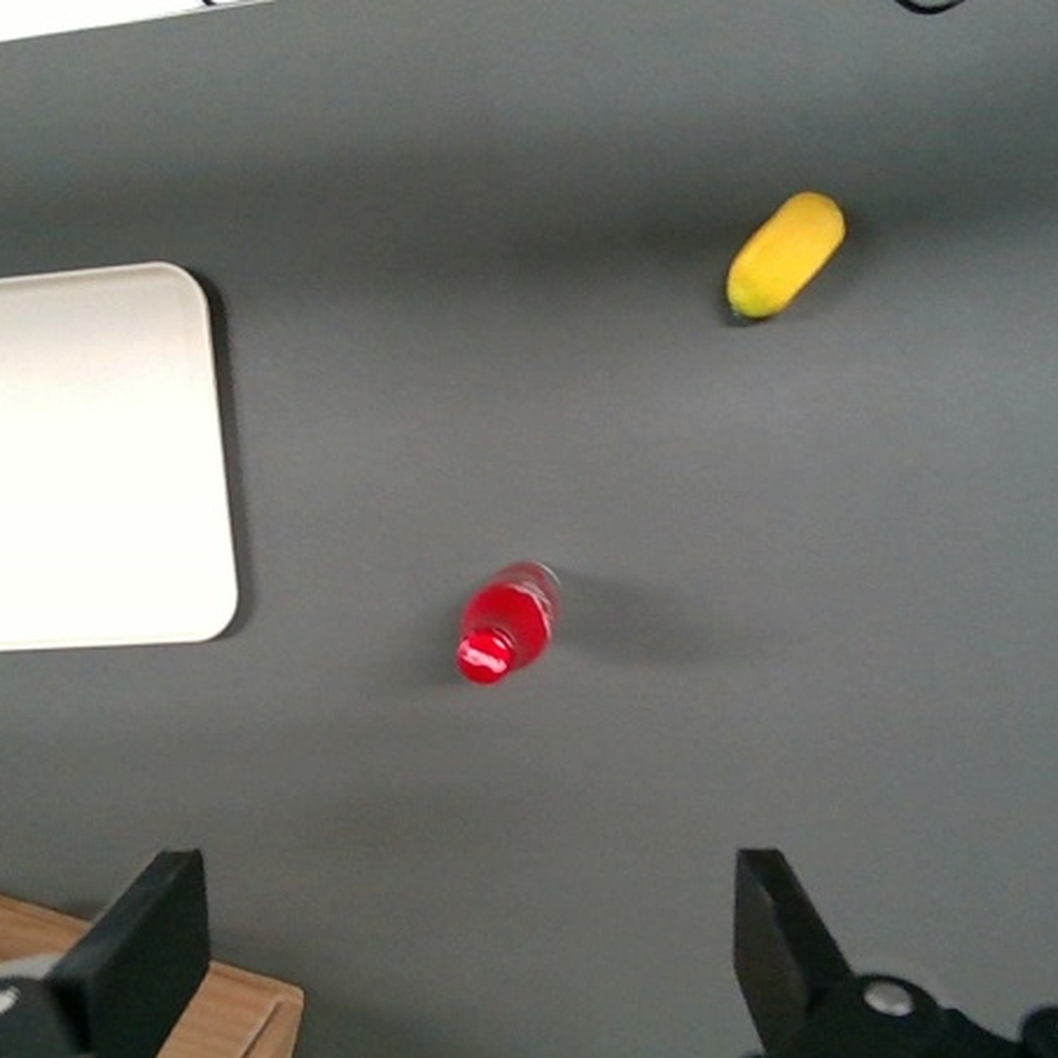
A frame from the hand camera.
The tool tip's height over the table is 474 millimeters.
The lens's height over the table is 620 millimeters.
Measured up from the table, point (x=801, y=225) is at 47 millimeters.
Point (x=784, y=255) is 48 millimeters above the table.
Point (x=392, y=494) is 0 millimeters above the table.
